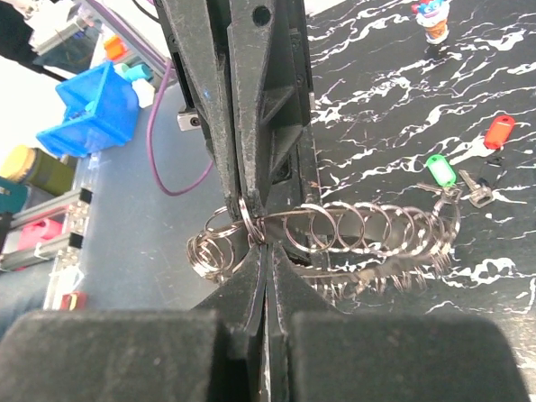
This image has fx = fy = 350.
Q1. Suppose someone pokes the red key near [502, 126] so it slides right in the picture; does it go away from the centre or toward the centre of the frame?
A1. Away from the centre.

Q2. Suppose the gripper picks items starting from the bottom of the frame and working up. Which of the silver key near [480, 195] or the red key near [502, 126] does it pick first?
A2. The silver key.

